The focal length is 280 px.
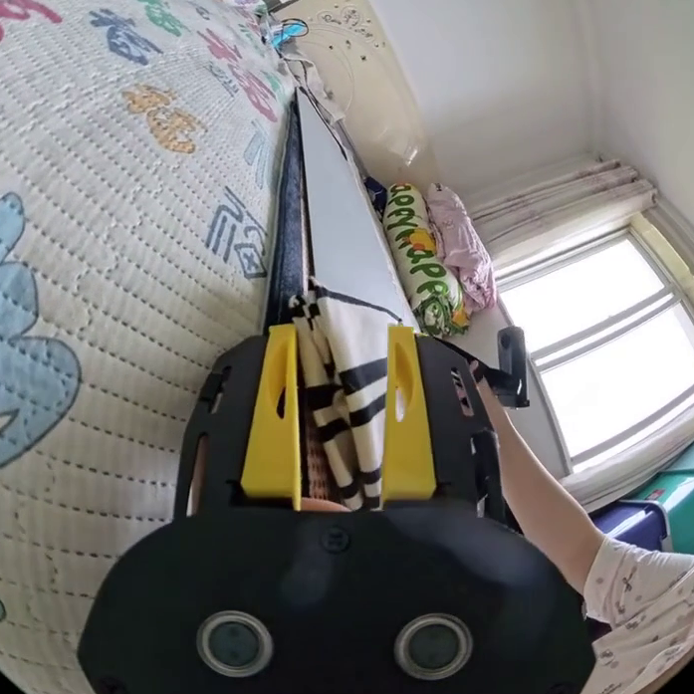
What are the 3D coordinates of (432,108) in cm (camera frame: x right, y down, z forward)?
(79.6, -212.7, 187.0)

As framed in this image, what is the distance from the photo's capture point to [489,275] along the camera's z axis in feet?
6.032

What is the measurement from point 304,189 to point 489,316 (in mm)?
2142

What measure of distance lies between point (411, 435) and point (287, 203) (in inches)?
13.35

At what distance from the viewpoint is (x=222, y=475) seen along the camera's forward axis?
0.066 meters

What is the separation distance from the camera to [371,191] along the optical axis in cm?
206.2

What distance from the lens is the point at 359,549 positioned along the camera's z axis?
0.157 feet

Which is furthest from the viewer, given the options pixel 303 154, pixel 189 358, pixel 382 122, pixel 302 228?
pixel 382 122

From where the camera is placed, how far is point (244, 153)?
0.871 feet

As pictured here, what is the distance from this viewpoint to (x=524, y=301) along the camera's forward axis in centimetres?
239.0

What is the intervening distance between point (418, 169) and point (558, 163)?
5.882 ft

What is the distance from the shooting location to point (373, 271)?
648mm

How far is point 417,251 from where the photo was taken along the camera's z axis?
5.899 ft

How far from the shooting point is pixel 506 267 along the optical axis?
7.540 ft

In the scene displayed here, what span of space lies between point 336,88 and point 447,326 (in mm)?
2106

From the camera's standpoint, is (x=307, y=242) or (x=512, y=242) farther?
(x=512, y=242)

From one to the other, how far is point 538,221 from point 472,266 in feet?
4.032

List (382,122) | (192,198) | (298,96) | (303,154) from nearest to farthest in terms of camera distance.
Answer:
1. (192,198)
2. (303,154)
3. (298,96)
4. (382,122)

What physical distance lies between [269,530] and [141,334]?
0.393 feet

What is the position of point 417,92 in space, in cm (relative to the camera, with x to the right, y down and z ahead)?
(63.5, -218.3, 174.0)

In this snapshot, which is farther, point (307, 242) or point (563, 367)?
point (563, 367)

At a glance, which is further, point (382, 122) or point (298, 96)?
point (382, 122)

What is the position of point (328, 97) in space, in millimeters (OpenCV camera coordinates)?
(-124, -1703, 1434)
